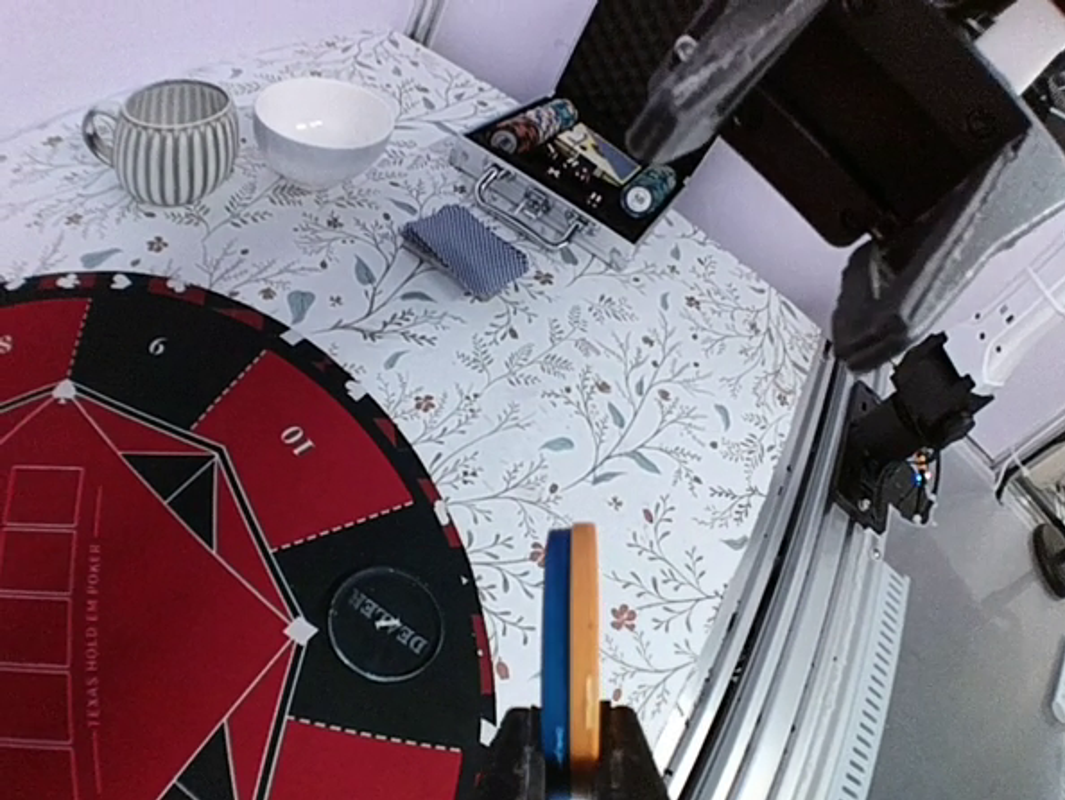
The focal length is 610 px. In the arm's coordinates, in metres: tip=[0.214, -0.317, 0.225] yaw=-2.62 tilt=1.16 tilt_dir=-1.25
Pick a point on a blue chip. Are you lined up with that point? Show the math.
Blue chip: pixel (556, 592)
Going straight down, the gripper lands at: (380, 785)
Offset right in the picture ≈ -0.011 m (measured in the arm's xy plane; from this camera angle, the point appears right of the landing spot)
Offset up in the picture ≈ 0.017 m
Picture right, in the arm's axes = (cos(yaw), sin(yaw)) = (cos(-2.62), sin(-2.62)) = (-0.867, -0.498)
Picture up, in the arm's axes = (-sin(yaw), cos(yaw)) = (0.498, -0.867)
Move = offset right * picture right + offset up * picture up = -0.011 * (-0.867, -0.498) + 0.017 * (0.498, -0.867) = (0.018, -0.009) m
Goal = tip + move = (0.214, -0.317) + (0.018, -0.009) = (0.232, -0.326) m
Distance to move = sqrt(0.018^2 + (-0.009)^2) = 0.02012 m
Lined up (within 0.02 m)? 0.02012 >= 0.02, so no
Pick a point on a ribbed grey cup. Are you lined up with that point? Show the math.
Ribbed grey cup: pixel (173, 147)
Going straight down, the gripper lands at: (380, 785)
Offset right in the picture ≈ -0.234 m
Offset up in the picture ≈ 0.337 m
Picture right, in the arm's axes = (cos(yaw), sin(yaw)) = (cos(-2.62), sin(-2.62)) = (-0.867, -0.498)
Picture up, in the arm's axes = (-sin(yaw), cos(yaw)) = (0.498, -0.867)
Move = offset right * picture right + offset up * picture up = -0.234 * (-0.867, -0.498) + 0.337 * (0.498, -0.867) = (0.371, -0.176) m
Goal = tip + move = (0.214, -0.317) + (0.371, -0.176) = (0.585, -0.493) m
Distance to move = sqrt(0.371^2 + (-0.176)^2) = 0.411 m
Lined up (within 0.02 m)? 0.411 >= 0.02, so no
